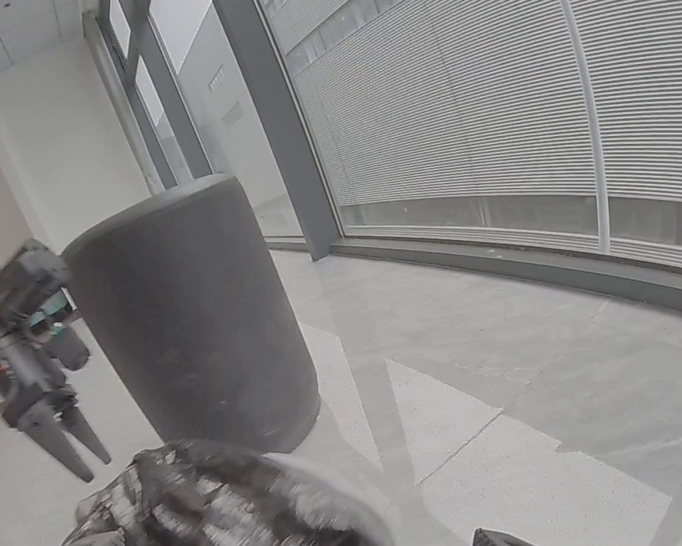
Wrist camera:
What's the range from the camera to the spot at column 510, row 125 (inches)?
I'd say 34 inches.
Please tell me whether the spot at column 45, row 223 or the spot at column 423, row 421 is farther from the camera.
The spot at column 45, row 223 is deeper.
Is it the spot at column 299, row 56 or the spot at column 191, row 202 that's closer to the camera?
The spot at column 191, row 202 is in front.
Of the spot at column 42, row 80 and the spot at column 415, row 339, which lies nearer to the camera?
Closer: the spot at column 415, row 339
